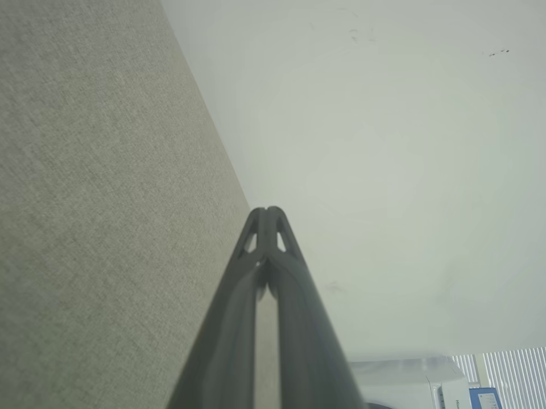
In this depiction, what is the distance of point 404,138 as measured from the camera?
23.73 inches

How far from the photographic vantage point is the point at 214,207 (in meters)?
0.34

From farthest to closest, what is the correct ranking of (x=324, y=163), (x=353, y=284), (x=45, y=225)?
(x=353, y=284), (x=324, y=163), (x=45, y=225)

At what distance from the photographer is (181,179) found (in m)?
0.28

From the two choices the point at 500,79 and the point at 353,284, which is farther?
the point at 353,284

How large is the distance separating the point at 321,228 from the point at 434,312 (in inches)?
21.86

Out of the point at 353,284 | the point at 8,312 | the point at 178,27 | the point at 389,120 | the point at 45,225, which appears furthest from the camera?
the point at 353,284

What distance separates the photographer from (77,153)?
0.17 m

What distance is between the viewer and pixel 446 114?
56.6cm

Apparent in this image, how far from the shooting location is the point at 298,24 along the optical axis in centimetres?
48.8

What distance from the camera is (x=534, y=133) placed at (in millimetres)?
577

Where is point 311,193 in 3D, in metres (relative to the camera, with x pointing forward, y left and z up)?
(0.703, -0.097, 0.030)

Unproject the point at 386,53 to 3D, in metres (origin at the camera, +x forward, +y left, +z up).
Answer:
(0.505, -0.212, 0.284)

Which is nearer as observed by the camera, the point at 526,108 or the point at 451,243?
the point at 526,108

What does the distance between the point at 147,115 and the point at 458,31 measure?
0.55 meters

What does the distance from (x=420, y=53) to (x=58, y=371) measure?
64.4 centimetres

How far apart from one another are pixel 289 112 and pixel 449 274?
27.55 inches

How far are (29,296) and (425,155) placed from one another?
692 mm

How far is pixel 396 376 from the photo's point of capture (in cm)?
110.2

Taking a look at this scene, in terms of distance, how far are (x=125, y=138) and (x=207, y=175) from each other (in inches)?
5.05

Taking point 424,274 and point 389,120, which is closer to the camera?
point 389,120

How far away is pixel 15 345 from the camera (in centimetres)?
12.7

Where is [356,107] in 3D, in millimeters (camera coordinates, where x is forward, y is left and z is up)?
(569, -173, 202)
